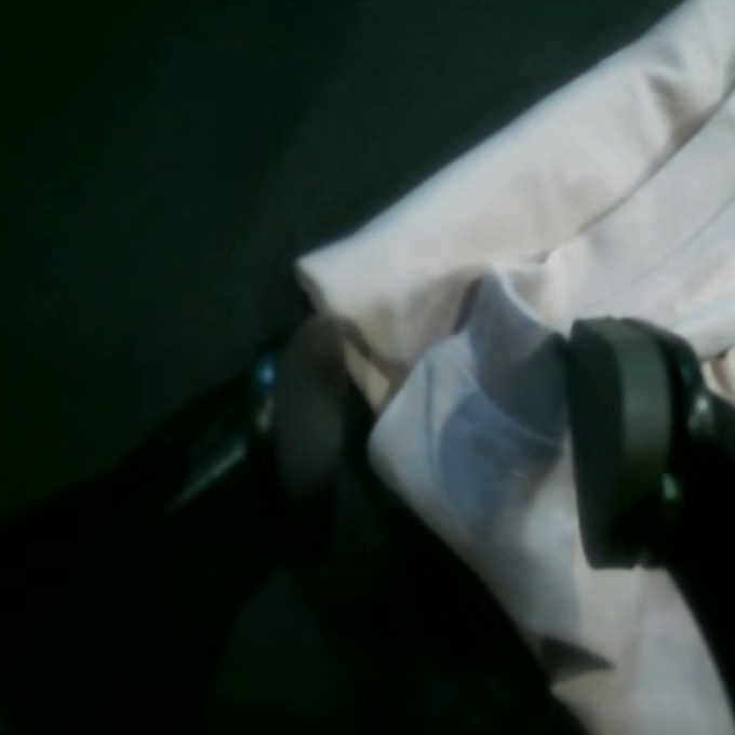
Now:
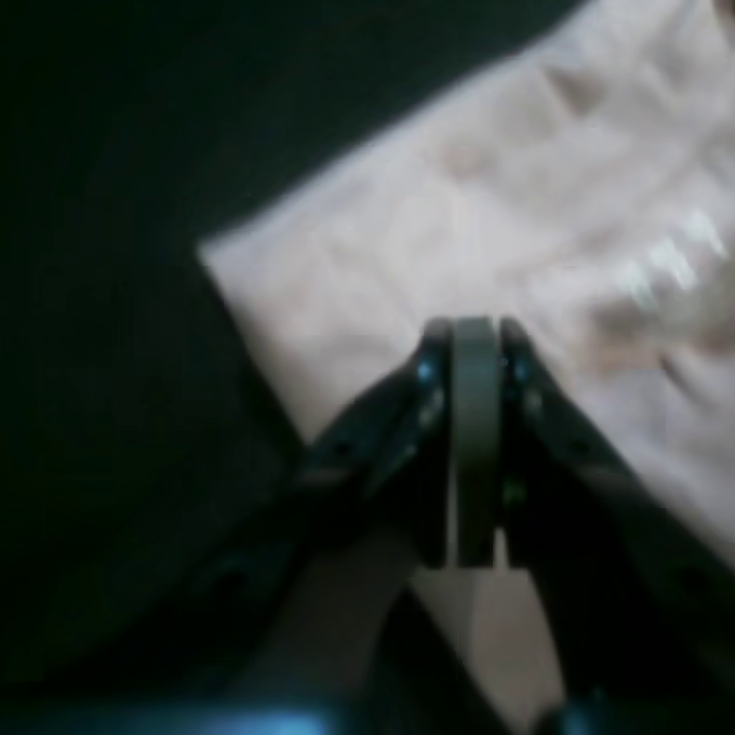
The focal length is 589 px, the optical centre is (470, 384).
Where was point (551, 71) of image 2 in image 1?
[654, 80]
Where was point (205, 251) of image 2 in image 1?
[309, 262]
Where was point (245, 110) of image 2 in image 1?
[346, 105]
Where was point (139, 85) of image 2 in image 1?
[231, 71]
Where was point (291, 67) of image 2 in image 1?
[392, 57]
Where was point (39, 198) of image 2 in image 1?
[127, 200]
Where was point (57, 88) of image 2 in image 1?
[139, 69]
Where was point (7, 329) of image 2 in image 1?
[100, 349]
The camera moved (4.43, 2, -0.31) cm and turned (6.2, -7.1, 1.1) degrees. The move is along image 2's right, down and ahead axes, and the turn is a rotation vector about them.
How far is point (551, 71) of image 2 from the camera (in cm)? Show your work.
In image 1: (654, 80)
Lens distortion: small
Corrected for the turn = (654, 80) rotated by (-6.2, 7.1, -1.1) degrees = (721, 141)
Shift in x = 721 − 551 = 170 px
Pixels from centre = 721 − 470 = 251 px
Depth = (focal length × move right − pixels from centre × move ahead) / shift = (589 × 4.43 − 251 × (-0.31)) / 170 = (2609.27 − (-77.81)) / 170 = 2687.08 / 170 = 15.8 cm
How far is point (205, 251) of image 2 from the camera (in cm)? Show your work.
In image 1: (309, 262)
Lens distortion: small
Corrected for the turn = (309, 262) rotated by (-6.2, 7.1, -1.1) degrees = (386, 332)
Shift in x = 386 − 205 = 181 px
Pixels from centre = 386 − 470 = -84 px
Depth = (focal length × move right − pixels from centre × move ahead) / shift = (589 × 4.43 − (-84) × (-0.31)) / 181 = (2609.27 − 26.04) / 181 = 2583.23 / 181 = 14.3 cm
